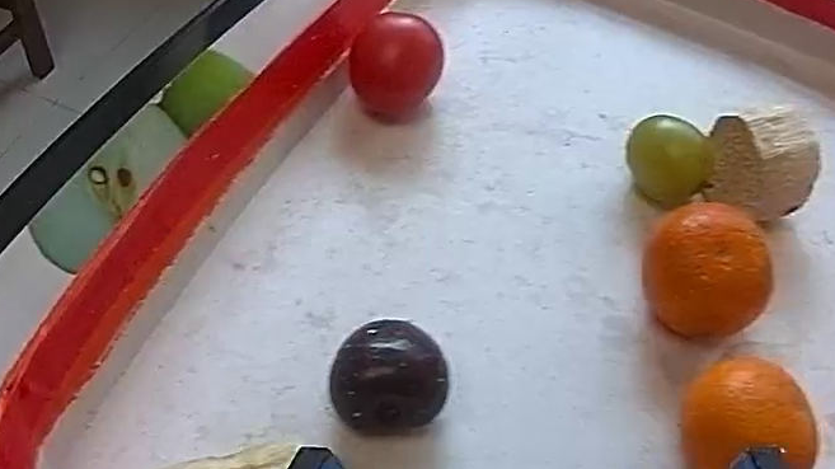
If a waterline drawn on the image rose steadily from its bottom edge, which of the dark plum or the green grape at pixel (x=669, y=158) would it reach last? the green grape
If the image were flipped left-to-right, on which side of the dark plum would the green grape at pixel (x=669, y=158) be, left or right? left
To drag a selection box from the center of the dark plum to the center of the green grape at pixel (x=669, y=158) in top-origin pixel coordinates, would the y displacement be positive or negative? negative
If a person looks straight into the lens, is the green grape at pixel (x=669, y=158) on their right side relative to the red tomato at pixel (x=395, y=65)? no
